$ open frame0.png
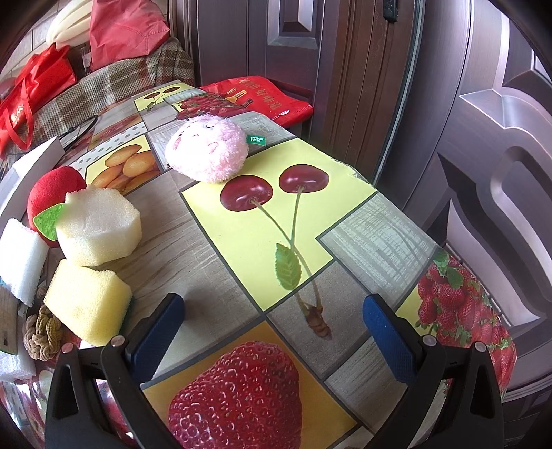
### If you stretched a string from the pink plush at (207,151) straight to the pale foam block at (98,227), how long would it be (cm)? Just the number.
9.0

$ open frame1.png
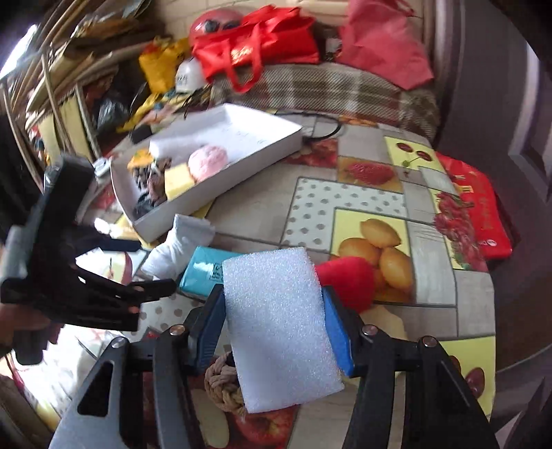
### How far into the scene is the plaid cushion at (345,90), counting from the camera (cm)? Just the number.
48.3

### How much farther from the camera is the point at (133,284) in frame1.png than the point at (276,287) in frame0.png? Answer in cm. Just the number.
2.9

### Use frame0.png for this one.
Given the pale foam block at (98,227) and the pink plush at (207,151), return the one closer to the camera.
pale foam block

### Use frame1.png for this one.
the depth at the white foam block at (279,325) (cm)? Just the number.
11.1

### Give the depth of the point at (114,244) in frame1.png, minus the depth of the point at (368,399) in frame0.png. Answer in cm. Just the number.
11.1

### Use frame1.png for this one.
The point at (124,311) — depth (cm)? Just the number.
11.5

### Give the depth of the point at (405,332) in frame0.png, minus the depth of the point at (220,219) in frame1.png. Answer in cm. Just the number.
-19.7

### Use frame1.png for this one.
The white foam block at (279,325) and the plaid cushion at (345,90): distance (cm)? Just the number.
62.3

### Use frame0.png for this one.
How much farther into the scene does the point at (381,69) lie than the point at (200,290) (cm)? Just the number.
7.2

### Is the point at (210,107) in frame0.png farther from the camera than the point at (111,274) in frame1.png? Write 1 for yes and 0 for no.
1

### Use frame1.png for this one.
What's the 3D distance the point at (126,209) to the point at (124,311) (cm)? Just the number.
20.0

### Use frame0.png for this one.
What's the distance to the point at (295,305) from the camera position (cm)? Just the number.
11.0

